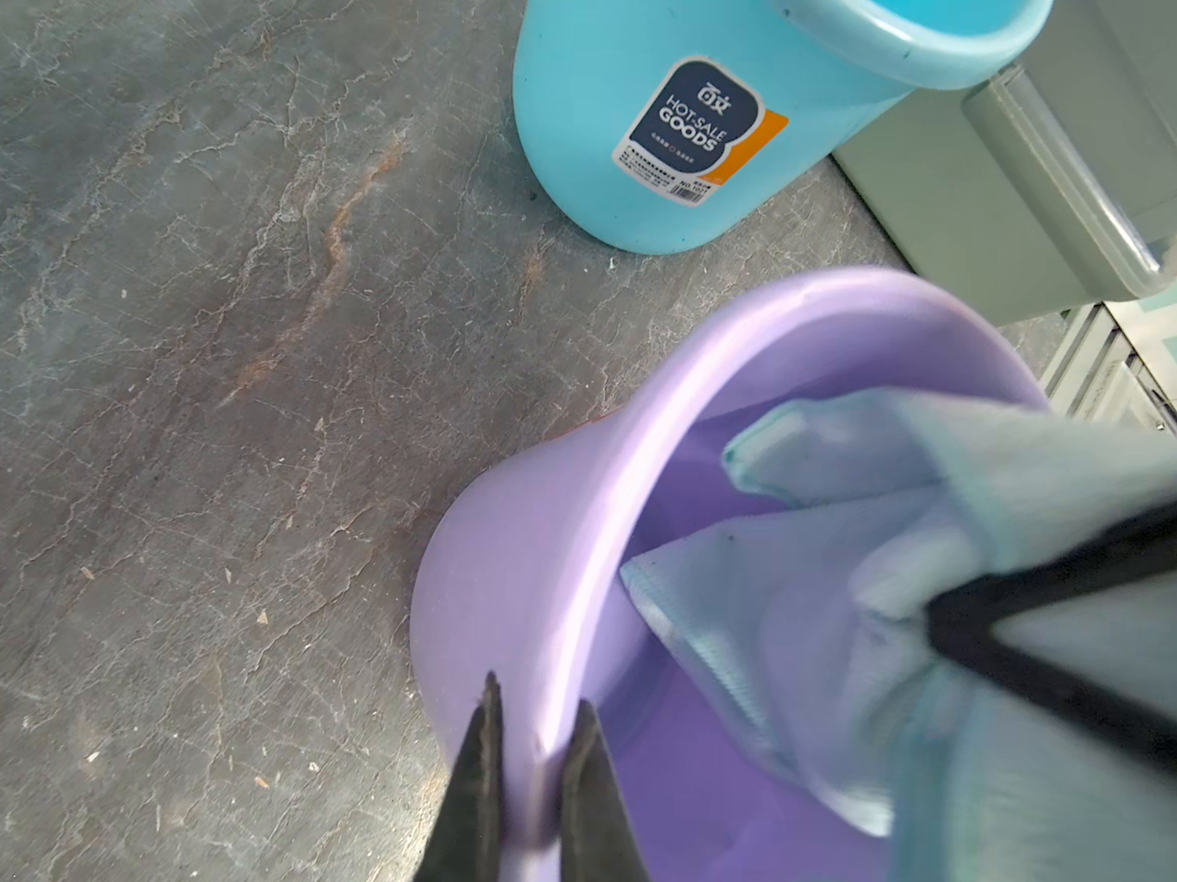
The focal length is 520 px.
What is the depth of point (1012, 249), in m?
0.365
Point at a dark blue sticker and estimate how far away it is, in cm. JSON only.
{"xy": [703, 114], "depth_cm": 22.0}
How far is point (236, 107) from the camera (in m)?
0.279
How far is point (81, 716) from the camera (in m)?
0.215
